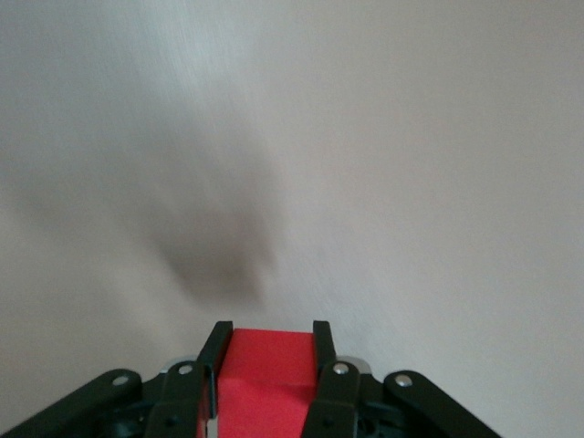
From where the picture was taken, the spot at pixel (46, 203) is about 177 millimeters away.
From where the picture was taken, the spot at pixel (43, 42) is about 167 millimeters away.
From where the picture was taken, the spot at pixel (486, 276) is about 230 millimeters away.
